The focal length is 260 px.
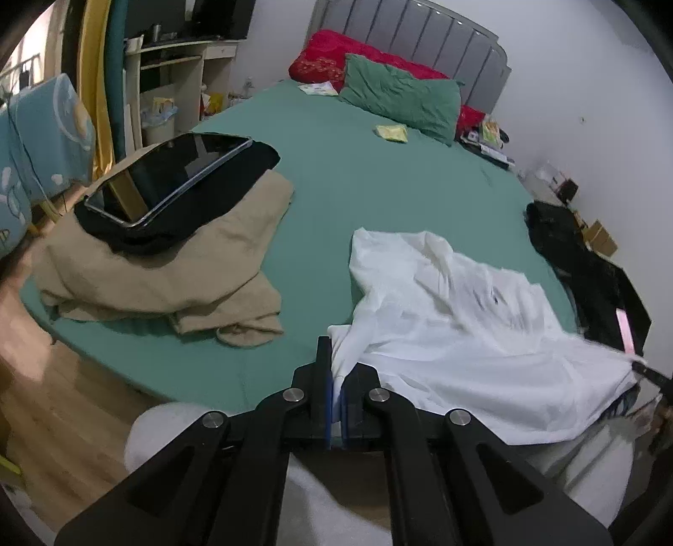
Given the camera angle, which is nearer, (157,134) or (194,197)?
(194,197)

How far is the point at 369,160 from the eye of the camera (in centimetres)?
65.4

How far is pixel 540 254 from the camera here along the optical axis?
0.641m

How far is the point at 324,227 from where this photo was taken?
423 mm

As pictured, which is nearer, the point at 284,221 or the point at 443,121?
the point at 284,221

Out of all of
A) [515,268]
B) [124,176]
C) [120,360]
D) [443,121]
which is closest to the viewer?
[120,360]

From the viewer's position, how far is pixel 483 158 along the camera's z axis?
3.885 feet

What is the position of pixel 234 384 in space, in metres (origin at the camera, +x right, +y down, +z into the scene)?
(-0.104, 0.114, 0.234)

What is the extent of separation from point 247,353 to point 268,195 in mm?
229

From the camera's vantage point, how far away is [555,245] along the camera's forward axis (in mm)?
618

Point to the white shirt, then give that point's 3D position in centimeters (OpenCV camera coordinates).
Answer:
[455,320], at (15.7, 6.2, 31.5)

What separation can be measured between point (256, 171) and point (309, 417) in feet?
1.197

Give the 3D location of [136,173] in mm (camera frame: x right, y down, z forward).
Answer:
(-287, -145, 274)

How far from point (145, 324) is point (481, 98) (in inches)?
87.40

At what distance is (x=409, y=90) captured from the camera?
1.011 m

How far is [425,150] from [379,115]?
37.6 cm

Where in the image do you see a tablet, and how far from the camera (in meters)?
(168, 176), 0.280 meters

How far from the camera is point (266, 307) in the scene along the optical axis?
0.286 meters

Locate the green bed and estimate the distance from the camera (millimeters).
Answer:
[379,176], 604 millimeters

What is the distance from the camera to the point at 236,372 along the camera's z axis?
24.3cm
